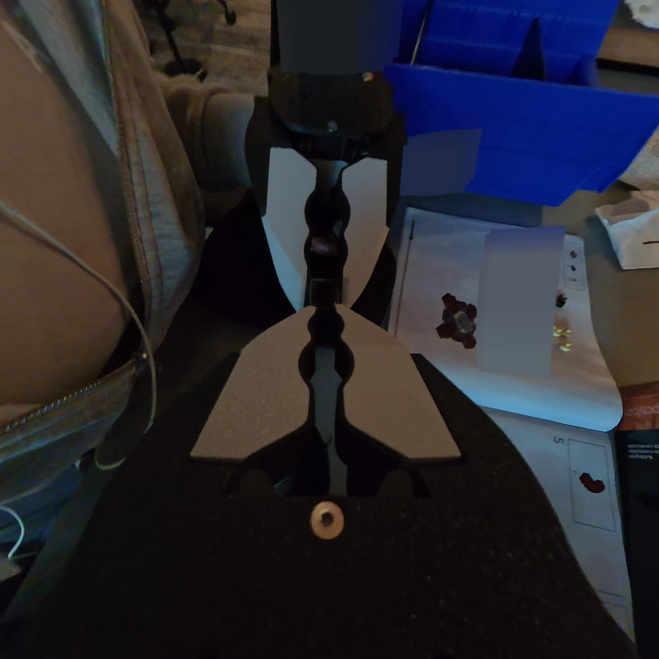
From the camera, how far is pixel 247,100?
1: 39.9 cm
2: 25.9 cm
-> 2
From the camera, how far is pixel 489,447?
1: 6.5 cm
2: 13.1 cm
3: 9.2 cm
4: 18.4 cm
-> 1
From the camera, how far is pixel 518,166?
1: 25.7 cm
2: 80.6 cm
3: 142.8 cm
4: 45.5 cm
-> 1
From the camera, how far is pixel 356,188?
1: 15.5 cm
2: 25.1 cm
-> 1
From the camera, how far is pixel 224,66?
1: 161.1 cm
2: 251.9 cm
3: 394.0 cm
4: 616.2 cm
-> 1
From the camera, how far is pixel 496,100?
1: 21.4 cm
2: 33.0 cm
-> 1
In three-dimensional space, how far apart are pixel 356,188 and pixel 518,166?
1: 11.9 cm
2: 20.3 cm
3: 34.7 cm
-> 2
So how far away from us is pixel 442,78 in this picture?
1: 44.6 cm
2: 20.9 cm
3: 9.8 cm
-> 2
